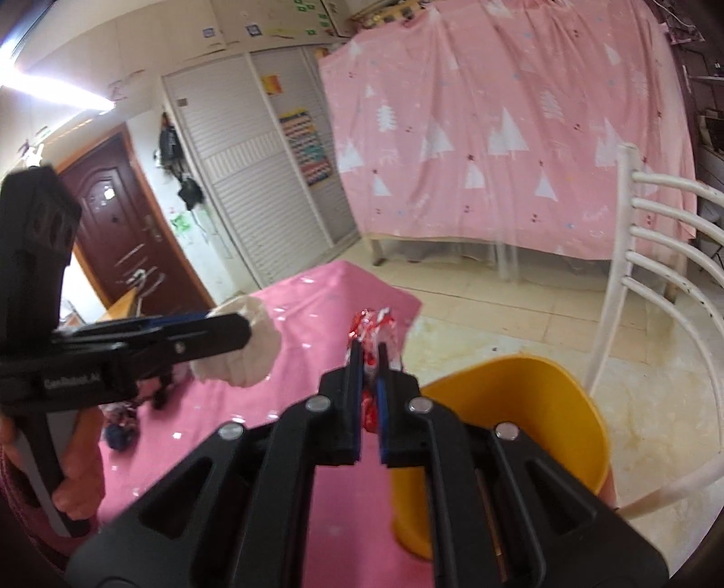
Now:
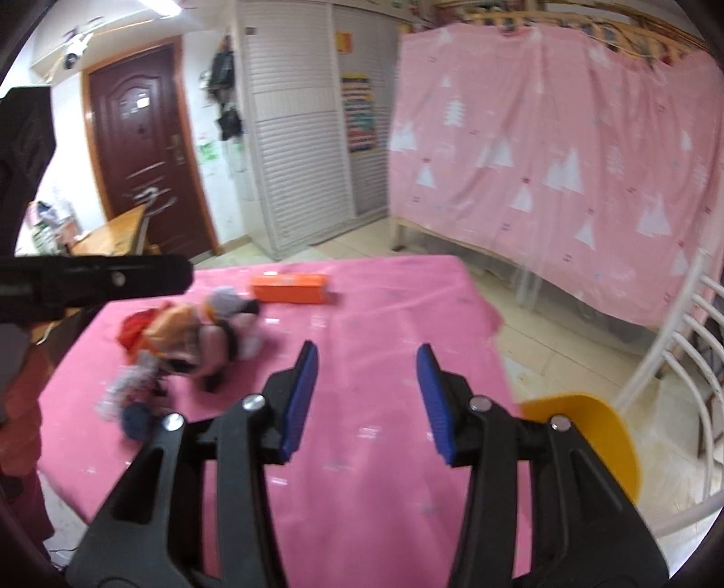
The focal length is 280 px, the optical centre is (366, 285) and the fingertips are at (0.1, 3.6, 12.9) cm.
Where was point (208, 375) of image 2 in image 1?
[154, 397]
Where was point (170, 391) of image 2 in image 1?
[139, 416]
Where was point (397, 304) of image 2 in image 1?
[281, 317]
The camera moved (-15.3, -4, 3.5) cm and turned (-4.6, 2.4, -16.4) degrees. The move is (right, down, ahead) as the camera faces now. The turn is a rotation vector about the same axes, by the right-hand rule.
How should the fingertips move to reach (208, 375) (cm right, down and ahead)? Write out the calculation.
Match in image 1: (154, 397)
Lens distortion: too large to triangulate
Depth by eye ≈ 20.5 cm
Right of the camera ≈ -13.7 cm
Down from the camera ≈ 7.8 cm
From the fingertips = (right, down, depth) - fingertips = (-13.7, 7.8, 20.5) - (0.1, 3.6, 12.9) = (-13.8, 4.2, 7.6) cm
Would the fingertips close on that exact spot? no
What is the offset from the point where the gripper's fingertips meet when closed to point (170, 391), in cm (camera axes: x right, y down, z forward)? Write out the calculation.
Match in image 1: (139, 416)
Lens distortion: too large to triangulate
Depth by eye ≈ 20.0 cm
Right of the camera ≈ -18.4 cm
Down from the camera ≈ 10.0 cm
From the fingertips = (right, down, depth) - fingertips = (-18.4, 10.0, 20.0) - (0.1, 3.6, 12.9) = (-18.5, 6.4, 7.1) cm
Would the fingertips close on that exact spot? no
